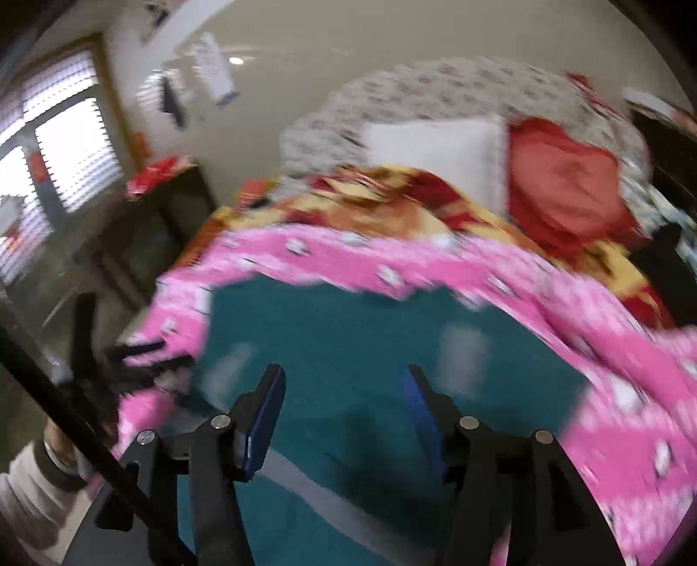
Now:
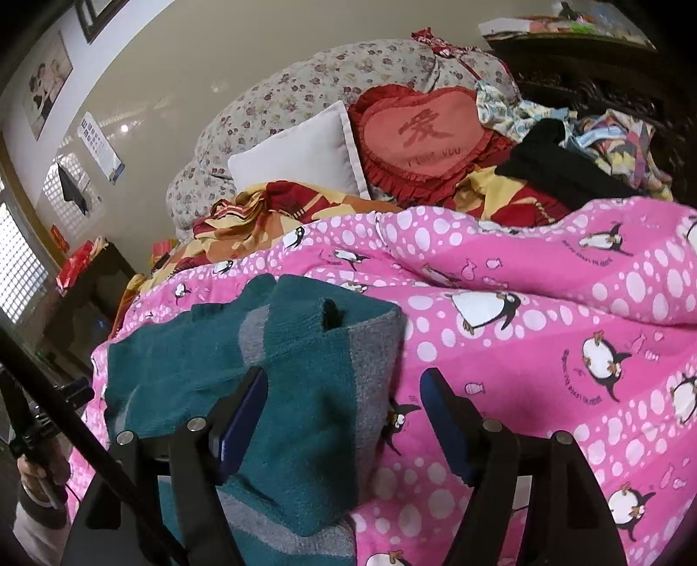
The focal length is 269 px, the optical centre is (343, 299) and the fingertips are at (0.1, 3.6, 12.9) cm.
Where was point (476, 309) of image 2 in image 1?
[625, 398]
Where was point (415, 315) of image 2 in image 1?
[589, 387]
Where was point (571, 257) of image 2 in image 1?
[676, 375]
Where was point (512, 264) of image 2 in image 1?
[643, 365]
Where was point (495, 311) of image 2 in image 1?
[633, 403]
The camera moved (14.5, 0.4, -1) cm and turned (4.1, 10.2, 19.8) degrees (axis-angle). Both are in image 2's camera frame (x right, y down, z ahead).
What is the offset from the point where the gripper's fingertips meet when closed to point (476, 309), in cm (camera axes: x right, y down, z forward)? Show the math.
Same point in image 1: (625, 398)
Lens distortion: too large to triangulate
Depth by eye ≈ 17.0 cm
Right of the camera ≈ 9.3 cm
Down from the camera ≈ 0.6 cm
Offset = (right, down, depth) - fingertips = (9.3, 0.6, 17.0) - (0.1, 3.6, 12.9) = (9.2, -3.0, 4.1) cm
Between the fingers? no
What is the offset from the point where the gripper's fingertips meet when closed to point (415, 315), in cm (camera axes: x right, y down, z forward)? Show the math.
Same point in image 1: (589, 387)
Lens distortion: too large to triangulate
Depth by eye ≈ 18.7 cm
Right of the camera ≈ 5.2 cm
Down from the camera ≈ 1.1 cm
Offset = (right, down, depth) - fingertips = (5.2, 1.1, 18.7) - (0.1, 3.6, 12.9) = (5.1, -2.5, 5.8) cm
Between the fingers? no
